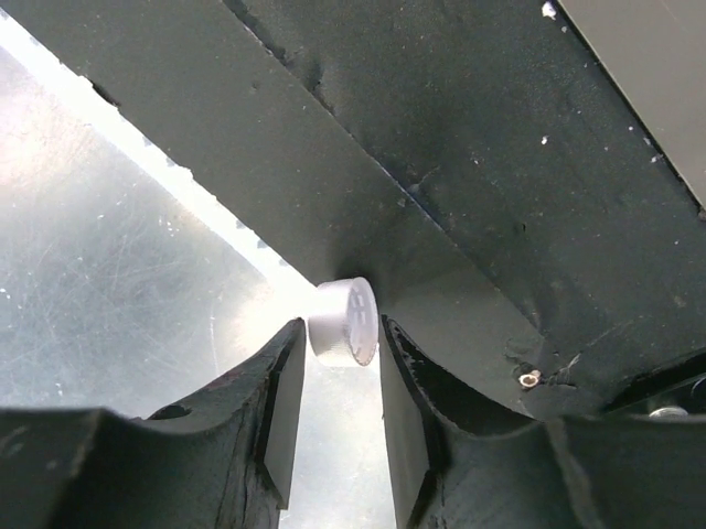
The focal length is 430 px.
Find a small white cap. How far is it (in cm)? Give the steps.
Pixel: (344, 320)
Edges: (342, 280), (342, 366)
Span in pixels = 366 - 280 = 86 px
True span ≈ 2.9 cm
Depth = focal length · true span / span in pixels = 430 · 2.9 / 86 = 14.5 cm
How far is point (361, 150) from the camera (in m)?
0.14
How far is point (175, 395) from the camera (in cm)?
22.7
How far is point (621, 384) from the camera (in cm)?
16.5
